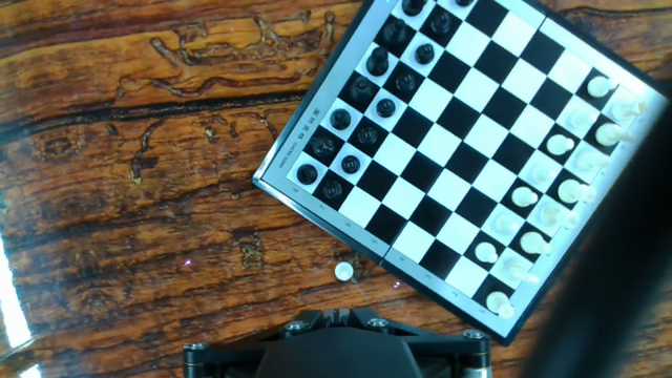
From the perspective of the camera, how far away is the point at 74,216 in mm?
360

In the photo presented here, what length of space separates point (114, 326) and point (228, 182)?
0.142 metres

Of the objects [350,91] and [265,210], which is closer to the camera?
[350,91]

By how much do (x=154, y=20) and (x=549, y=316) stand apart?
0.364 metres

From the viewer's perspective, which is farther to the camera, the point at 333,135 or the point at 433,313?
the point at 433,313

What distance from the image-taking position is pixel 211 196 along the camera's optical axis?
356 mm

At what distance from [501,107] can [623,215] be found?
0.122 meters

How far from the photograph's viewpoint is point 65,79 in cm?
35.2

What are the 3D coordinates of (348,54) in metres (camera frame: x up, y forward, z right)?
(0.098, 0.330, 0.005)

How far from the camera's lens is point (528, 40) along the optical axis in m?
0.326

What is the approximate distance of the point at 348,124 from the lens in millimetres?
329

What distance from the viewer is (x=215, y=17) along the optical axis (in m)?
0.346

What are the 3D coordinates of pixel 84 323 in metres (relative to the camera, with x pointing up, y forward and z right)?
(-0.099, 0.366, -0.197)

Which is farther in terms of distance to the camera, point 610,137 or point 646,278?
point 646,278

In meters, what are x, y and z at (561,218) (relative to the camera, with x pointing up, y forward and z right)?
(-0.016, 0.334, 0.155)

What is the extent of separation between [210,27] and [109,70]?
8.1cm

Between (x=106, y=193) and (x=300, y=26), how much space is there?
0.626 feet

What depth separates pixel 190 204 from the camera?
35.7cm

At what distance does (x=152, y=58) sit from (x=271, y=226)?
151mm

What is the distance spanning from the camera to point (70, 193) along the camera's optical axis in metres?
0.358

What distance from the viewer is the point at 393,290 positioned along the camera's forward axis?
1.175ft
